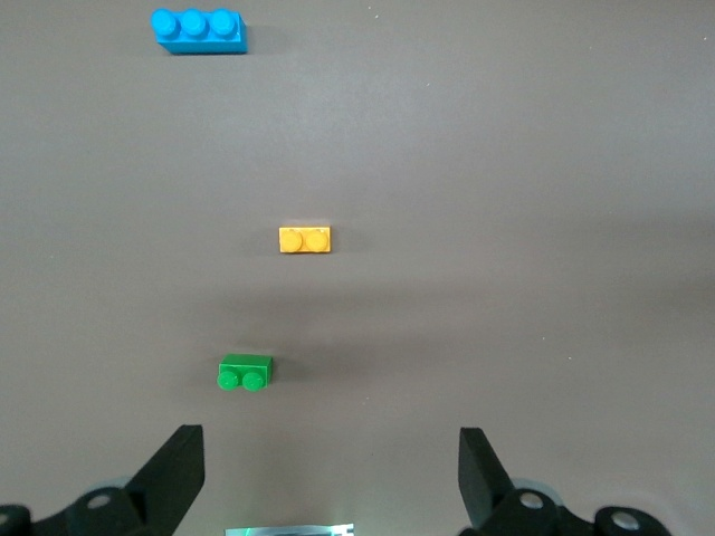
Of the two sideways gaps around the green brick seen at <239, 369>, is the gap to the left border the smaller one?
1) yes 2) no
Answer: 1
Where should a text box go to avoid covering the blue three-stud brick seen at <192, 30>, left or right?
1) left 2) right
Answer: 2
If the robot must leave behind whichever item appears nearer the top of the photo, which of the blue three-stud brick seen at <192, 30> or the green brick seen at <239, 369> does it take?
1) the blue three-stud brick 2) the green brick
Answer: 2
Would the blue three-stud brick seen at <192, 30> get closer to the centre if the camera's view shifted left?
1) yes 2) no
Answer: 1
